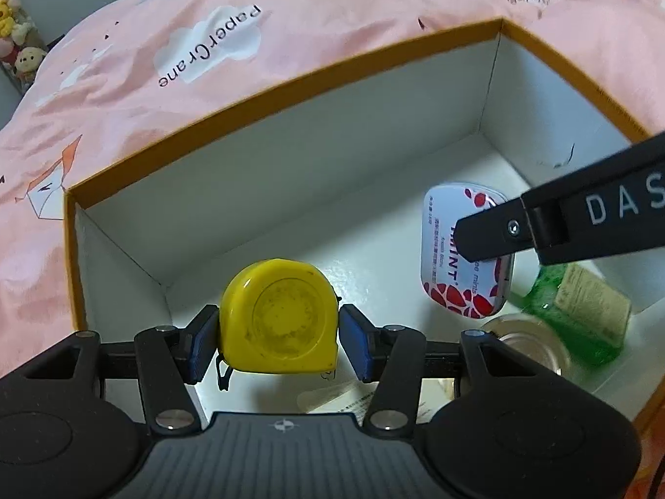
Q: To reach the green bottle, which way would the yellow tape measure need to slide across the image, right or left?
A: right
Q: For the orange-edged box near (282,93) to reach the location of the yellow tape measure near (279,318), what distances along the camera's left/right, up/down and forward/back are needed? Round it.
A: left by 0 cm, down by 10 cm, back by 4 cm
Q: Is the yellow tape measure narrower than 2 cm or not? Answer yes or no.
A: no
